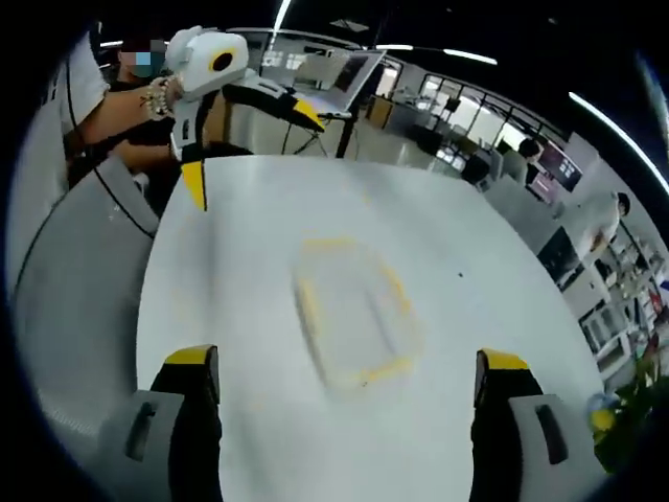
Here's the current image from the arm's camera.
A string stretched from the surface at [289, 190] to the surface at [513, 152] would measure 248.1 cm.
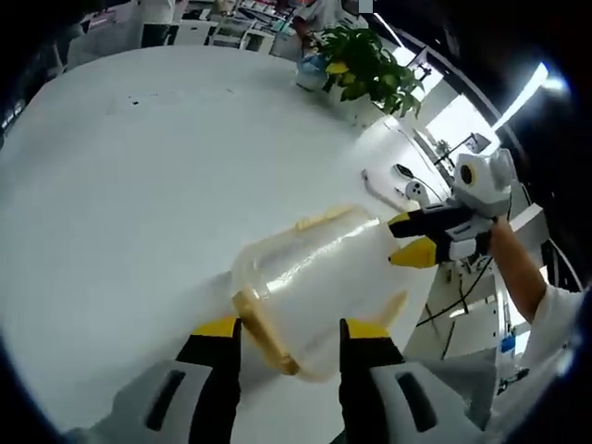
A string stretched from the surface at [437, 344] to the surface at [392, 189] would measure 233.9 cm.
